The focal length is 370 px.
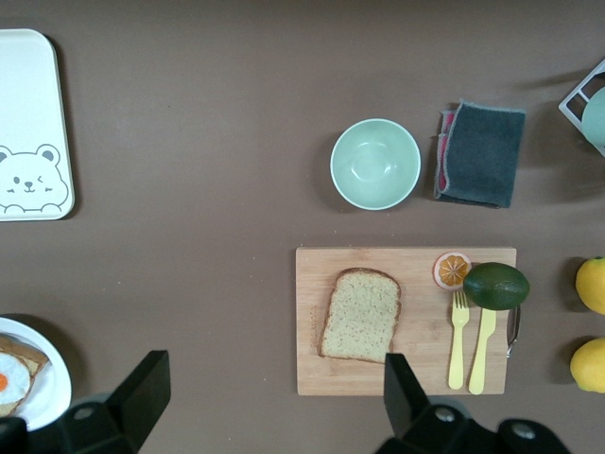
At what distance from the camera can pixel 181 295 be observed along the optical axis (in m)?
0.570

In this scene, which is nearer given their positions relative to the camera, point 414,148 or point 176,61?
point 414,148

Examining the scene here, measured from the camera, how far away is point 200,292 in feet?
1.867

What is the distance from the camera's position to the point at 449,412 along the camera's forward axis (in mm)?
103

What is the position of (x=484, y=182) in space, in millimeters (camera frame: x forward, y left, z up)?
(516, -255, 66)

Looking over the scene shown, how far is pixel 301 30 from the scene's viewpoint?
51.1 cm

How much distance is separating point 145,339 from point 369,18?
0.588 m

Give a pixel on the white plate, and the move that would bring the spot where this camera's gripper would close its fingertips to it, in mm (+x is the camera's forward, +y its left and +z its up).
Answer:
(52, 388), offset (408, 387, -192)

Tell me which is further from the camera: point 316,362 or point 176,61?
point 316,362

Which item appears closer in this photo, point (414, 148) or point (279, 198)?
point (414, 148)

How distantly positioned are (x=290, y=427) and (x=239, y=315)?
0.212 meters

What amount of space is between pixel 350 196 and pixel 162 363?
1.306ft

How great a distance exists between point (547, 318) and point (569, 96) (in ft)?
1.092

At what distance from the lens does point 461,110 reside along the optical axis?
0.512 metres

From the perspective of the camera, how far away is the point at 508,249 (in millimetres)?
542

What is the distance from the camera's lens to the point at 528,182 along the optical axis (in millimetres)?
538

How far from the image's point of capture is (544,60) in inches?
20.19

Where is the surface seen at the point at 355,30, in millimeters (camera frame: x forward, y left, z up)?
(510, -72, 278)
